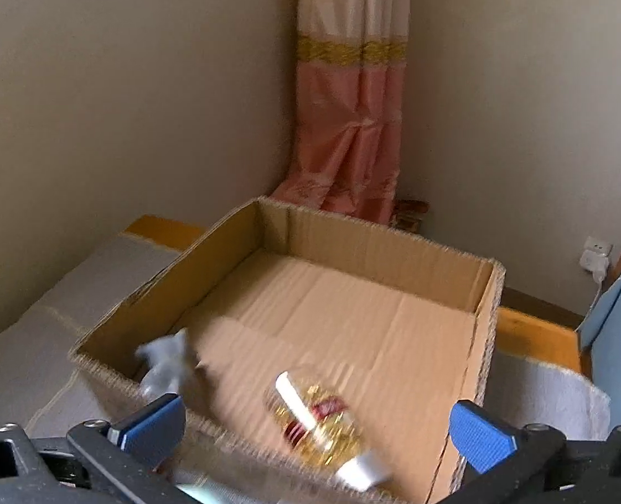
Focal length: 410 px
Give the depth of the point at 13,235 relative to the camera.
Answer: About 15.5in.
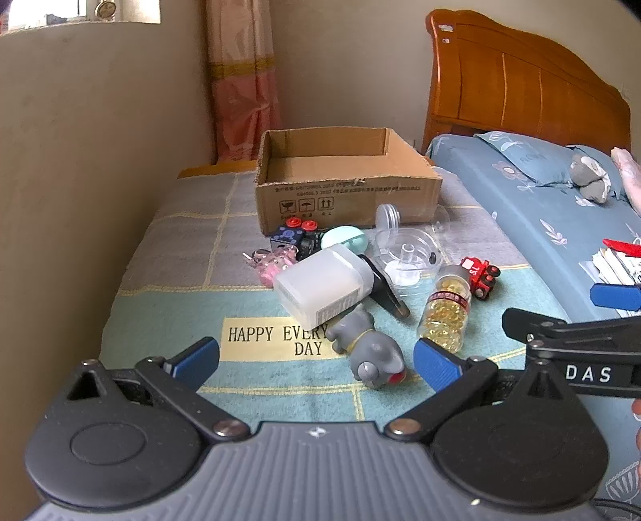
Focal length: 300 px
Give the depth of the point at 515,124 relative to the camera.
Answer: About 42.4in.
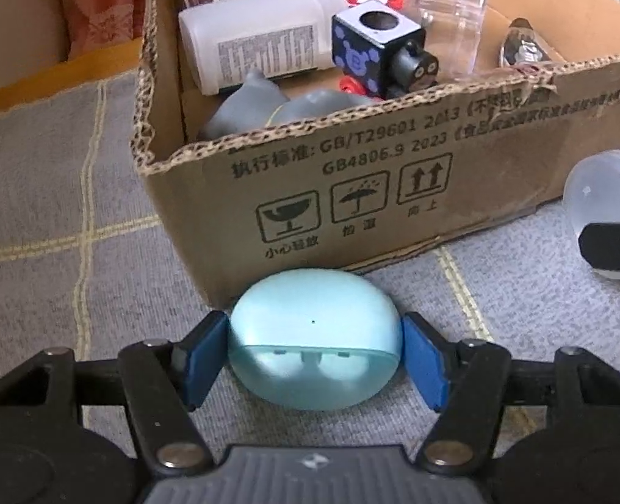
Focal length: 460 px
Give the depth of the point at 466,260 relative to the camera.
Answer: About 7.2in.
